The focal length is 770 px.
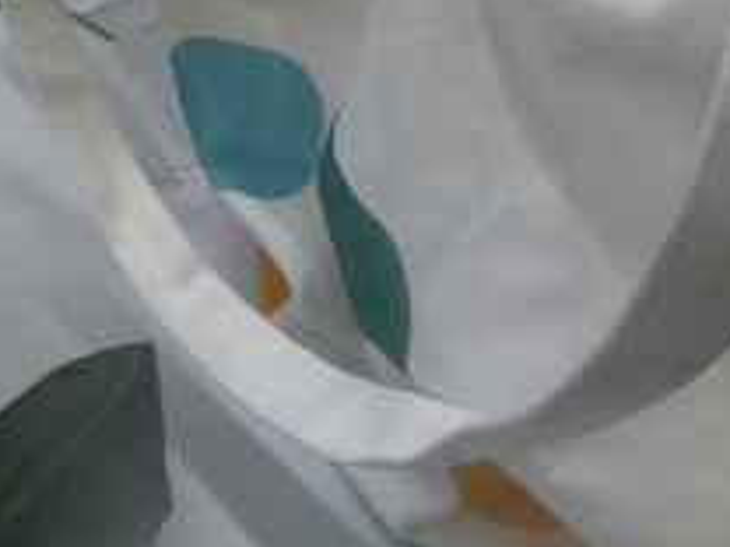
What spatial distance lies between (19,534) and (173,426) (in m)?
0.220

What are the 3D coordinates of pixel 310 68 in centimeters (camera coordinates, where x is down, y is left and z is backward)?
(-7.1, 1.8, -27.3)

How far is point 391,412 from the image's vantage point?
0.173 m

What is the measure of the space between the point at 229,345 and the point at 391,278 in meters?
0.067

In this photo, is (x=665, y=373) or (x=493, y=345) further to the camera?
(x=493, y=345)

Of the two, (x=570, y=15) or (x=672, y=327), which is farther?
(x=570, y=15)

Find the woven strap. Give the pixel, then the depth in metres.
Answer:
(668, 327), 0.100 metres

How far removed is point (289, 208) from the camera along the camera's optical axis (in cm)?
28.0

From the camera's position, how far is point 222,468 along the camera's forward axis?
260mm

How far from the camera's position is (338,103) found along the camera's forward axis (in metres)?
0.272

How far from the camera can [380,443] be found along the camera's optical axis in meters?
0.165

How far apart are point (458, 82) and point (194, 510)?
16.4cm

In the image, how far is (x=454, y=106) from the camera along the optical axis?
6.47 inches

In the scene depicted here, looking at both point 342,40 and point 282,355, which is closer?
point 282,355

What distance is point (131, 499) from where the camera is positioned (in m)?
0.085

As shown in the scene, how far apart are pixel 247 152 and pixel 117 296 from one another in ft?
0.326

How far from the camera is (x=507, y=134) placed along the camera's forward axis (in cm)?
16.0

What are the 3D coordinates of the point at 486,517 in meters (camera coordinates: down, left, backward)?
(0.068, -0.034, -0.208)
